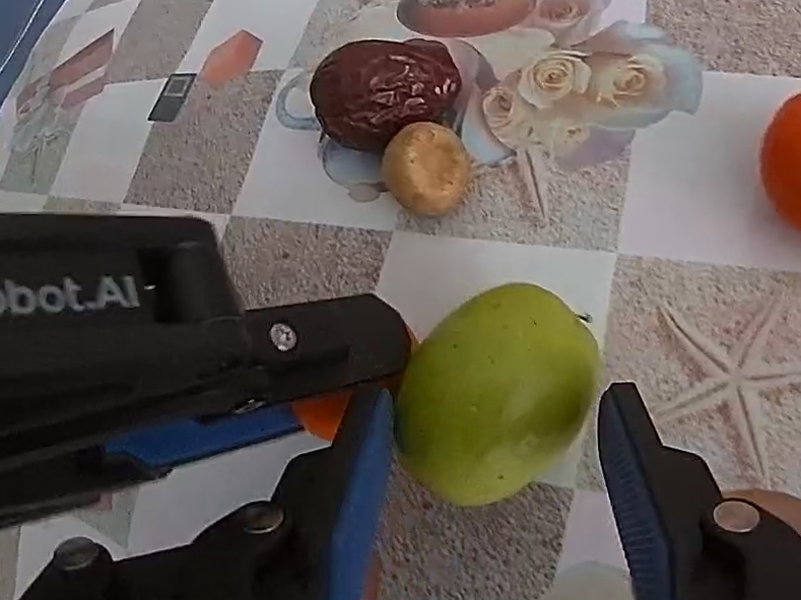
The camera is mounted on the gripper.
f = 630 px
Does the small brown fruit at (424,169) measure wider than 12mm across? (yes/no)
yes
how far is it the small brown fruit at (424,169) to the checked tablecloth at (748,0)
Looks like 116mm.
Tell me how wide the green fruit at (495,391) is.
It measures about 46mm.
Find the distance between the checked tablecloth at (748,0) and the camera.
About 177mm from the camera.
